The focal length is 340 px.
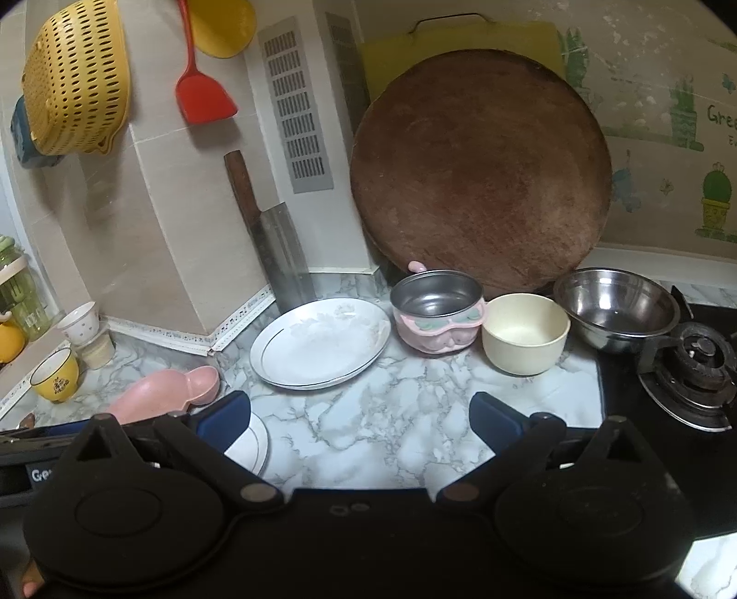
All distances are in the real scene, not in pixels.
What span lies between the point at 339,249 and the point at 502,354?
1.095 feet

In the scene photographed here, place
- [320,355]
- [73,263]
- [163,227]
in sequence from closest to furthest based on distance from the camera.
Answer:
[163,227]
[320,355]
[73,263]

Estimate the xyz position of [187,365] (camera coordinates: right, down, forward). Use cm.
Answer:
(-28.9, 8.7, 51.5)

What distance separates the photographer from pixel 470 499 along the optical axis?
5.5cm

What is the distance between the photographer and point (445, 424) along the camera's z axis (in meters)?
0.352

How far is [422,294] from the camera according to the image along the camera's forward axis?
501mm

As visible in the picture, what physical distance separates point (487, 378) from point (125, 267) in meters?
0.578

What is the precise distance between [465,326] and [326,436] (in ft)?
0.666

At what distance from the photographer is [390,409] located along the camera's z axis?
38.8cm

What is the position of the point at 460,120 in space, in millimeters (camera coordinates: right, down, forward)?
(129, -250, 384)

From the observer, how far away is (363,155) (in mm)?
453

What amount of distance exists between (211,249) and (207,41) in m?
0.330

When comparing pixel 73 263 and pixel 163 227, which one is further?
pixel 73 263

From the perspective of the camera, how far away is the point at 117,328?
0.612 meters

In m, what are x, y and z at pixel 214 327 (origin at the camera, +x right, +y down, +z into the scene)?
(-0.215, 0.021, 0.471)

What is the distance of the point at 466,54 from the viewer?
0.324 metres

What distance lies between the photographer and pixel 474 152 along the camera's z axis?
404 millimetres

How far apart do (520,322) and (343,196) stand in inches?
13.03

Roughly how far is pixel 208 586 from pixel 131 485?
0.093ft

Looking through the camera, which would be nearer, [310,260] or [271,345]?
[271,345]

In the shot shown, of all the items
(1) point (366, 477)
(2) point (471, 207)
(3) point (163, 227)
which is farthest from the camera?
(2) point (471, 207)

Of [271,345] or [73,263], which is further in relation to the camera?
[73,263]

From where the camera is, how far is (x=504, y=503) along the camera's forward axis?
0.051 metres
